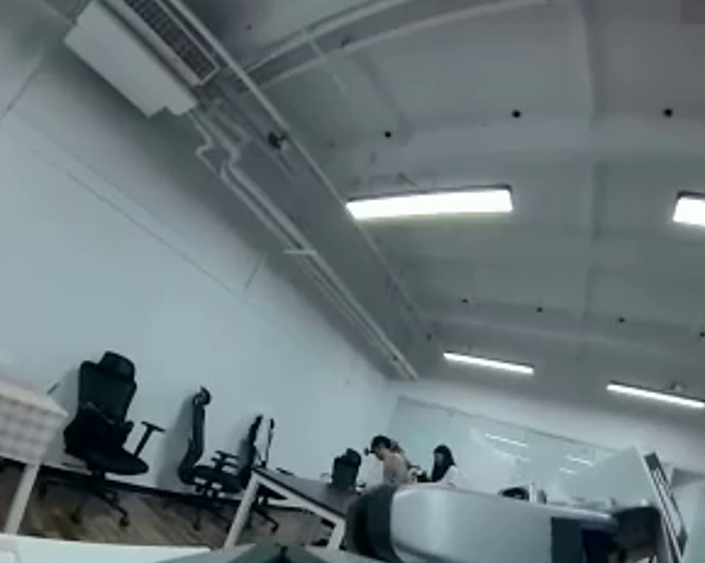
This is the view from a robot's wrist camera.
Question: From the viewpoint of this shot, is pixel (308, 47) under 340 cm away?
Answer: Yes.

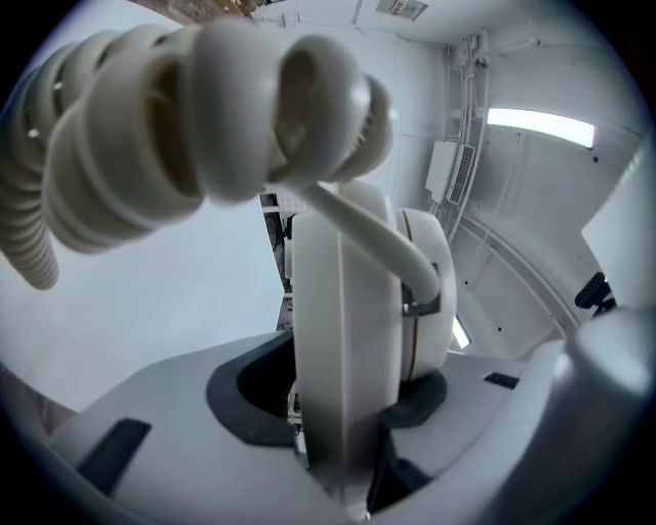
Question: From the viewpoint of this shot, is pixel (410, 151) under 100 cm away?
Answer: No.

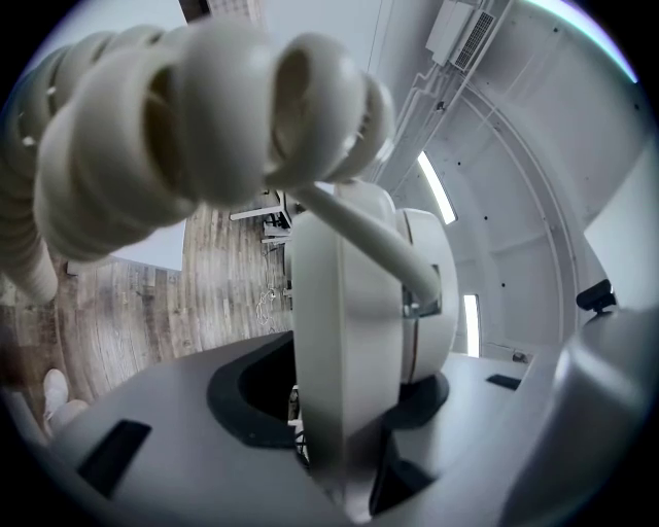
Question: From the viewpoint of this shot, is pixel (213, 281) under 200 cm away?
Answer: Yes.

